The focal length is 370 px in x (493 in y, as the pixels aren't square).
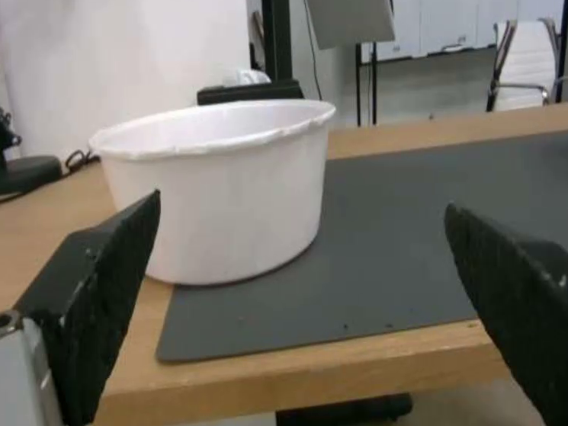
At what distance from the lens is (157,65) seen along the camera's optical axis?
2.642 feet

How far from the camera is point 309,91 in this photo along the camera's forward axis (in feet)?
9.921

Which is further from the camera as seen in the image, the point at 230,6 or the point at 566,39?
the point at 566,39

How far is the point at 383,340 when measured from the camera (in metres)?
0.234

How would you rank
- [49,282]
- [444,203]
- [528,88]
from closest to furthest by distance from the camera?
[49,282], [444,203], [528,88]

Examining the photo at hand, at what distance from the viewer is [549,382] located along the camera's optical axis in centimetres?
8.2

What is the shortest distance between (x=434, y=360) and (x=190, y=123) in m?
0.337

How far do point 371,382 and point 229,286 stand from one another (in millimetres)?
124

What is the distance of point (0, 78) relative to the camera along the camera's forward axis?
0.749 metres

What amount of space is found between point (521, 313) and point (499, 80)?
274.6cm

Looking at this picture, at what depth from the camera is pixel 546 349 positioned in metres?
0.082

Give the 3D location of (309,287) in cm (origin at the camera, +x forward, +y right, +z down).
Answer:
(28.6, 1.9, 4.3)

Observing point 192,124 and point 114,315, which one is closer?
point 114,315

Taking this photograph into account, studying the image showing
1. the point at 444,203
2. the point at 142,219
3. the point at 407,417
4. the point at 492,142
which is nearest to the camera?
the point at 142,219

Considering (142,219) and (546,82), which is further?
(546,82)

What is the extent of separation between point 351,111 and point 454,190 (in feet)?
9.190

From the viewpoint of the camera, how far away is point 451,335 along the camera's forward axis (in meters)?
0.231

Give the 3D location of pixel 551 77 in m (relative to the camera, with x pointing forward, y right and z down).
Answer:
(2.534, 1.807, -0.688)

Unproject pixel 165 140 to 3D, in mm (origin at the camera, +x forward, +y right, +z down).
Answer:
(431, -139, -64)

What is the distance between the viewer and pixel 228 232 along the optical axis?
279 mm

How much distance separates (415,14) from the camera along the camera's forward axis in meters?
2.848

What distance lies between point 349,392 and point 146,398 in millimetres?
124

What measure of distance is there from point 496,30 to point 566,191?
2.497 m
